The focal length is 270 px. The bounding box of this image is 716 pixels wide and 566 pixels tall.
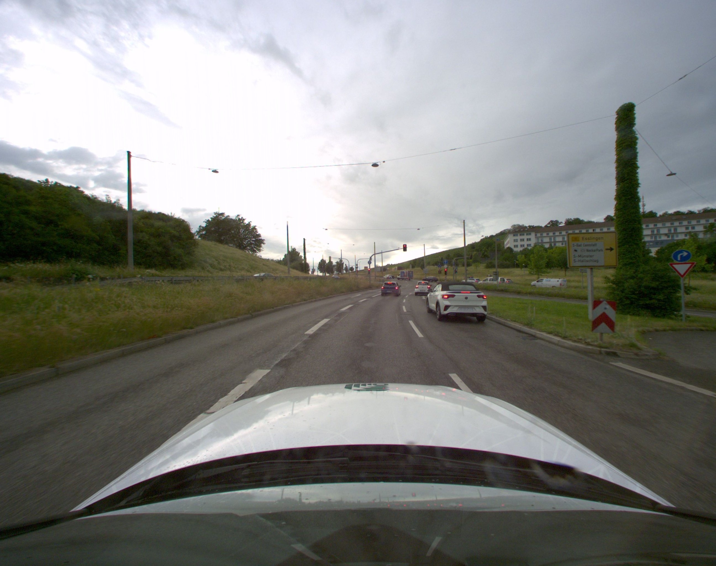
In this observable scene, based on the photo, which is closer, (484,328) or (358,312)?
(484,328)

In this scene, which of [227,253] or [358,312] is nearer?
[358,312]

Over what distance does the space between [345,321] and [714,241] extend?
292ft

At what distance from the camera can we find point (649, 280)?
45.2ft

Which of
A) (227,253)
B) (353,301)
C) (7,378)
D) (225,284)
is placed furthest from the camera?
(227,253)

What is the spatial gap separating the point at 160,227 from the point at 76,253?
9.67 metres

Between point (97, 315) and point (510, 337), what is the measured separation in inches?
393

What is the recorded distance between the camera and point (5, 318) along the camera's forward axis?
194 inches

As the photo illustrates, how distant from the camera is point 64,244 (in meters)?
19.7

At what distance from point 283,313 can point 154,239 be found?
24457 millimetres

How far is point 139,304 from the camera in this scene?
817 centimetres

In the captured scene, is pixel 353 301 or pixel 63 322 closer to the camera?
pixel 63 322

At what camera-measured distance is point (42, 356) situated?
4585mm

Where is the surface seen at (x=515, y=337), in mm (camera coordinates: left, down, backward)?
(-4091, 1497, -7205)

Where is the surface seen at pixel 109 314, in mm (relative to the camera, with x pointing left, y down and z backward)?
(5528, 710, -5833)

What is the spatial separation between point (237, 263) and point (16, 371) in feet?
135

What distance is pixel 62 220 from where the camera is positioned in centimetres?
2065

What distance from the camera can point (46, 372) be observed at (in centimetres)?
426

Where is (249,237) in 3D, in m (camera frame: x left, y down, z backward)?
(28.34, -10.88, -66.91)

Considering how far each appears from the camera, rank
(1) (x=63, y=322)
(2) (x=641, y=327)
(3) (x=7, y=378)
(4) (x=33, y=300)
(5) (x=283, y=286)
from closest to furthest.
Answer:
1. (3) (x=7, y=378)
2. (1) (x=63, y=322)
3. (4) (x=33, y=300)
4. (2) (x=641, y=327)
5. (5) (x=283, y=286)

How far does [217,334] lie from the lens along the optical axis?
7754mm

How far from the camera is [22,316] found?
5.38 meters

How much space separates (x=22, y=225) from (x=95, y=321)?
2138cm
